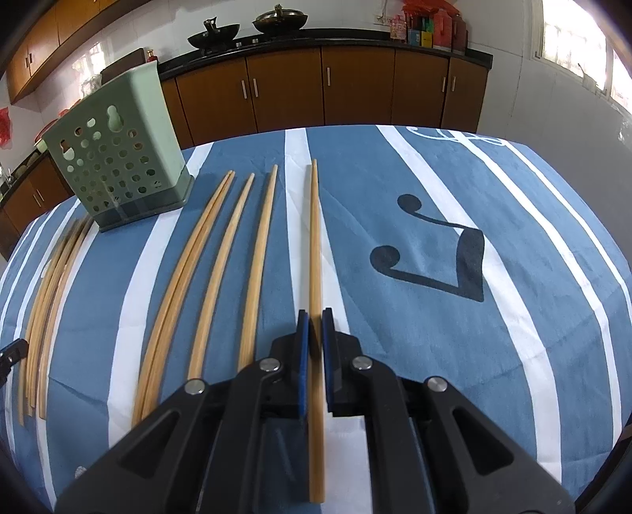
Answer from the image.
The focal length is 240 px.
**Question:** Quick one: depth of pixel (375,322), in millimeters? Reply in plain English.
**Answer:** The distance between the lens and pixel (375,322) is 130 millimeters.

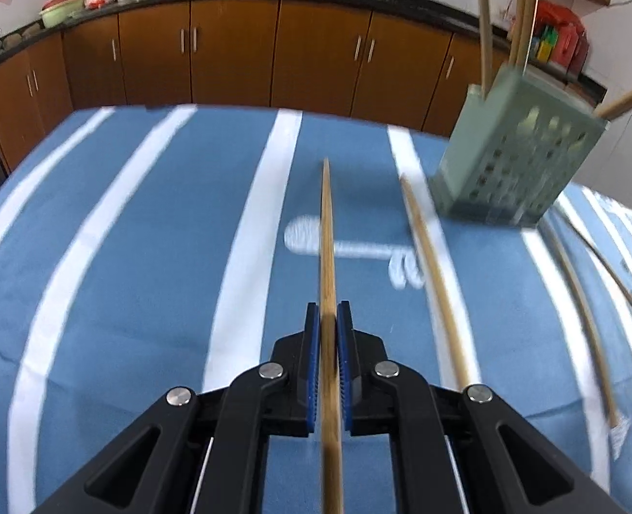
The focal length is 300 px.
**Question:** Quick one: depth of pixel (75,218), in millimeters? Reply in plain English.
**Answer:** The distance between the lens and pixel (75,218) is 189 millimeters.

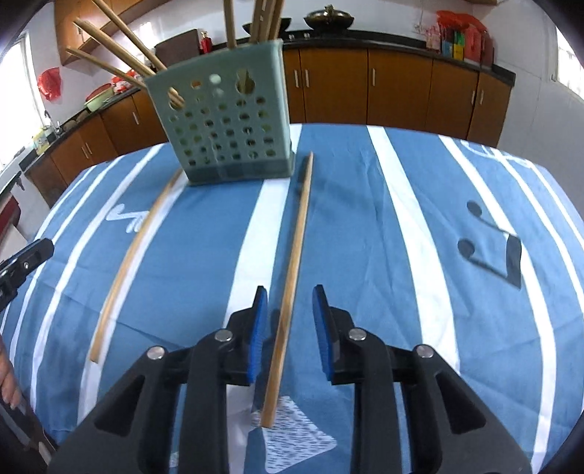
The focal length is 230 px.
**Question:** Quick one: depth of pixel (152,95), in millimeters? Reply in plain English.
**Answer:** The distance between the lens and pixel (152,95) is 157 millimeters.

